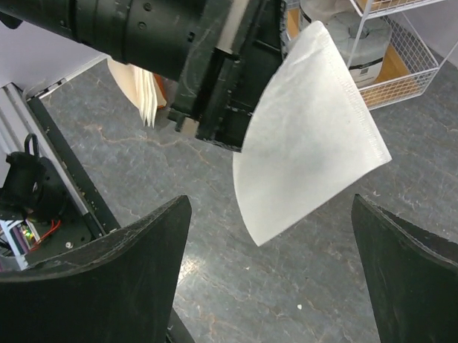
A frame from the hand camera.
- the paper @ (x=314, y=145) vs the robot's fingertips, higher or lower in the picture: Higher
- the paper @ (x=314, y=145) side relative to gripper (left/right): Right
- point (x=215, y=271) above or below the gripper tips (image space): Below
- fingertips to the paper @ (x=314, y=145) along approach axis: 6.0 centimetres
